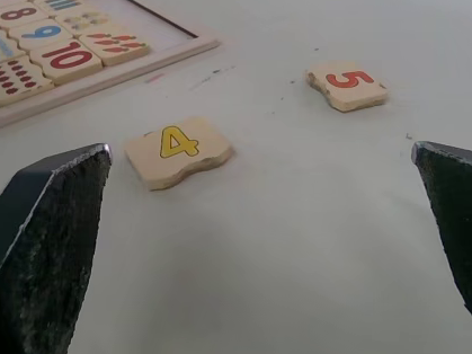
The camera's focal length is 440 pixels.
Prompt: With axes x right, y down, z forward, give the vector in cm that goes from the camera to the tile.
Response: (-1.1, 0.7, 17.0)

